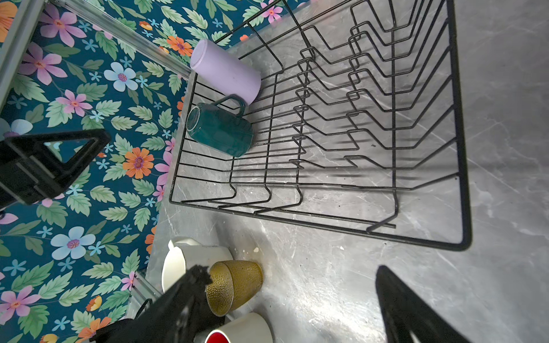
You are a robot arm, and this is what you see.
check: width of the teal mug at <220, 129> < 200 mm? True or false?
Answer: True
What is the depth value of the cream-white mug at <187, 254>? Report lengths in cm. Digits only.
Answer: 33.6
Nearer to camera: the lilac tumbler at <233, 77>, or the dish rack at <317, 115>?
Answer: dish rack
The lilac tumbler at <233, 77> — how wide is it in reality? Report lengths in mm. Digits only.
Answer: 71
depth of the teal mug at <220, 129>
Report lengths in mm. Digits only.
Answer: 362
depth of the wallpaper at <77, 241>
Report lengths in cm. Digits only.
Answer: 56.9
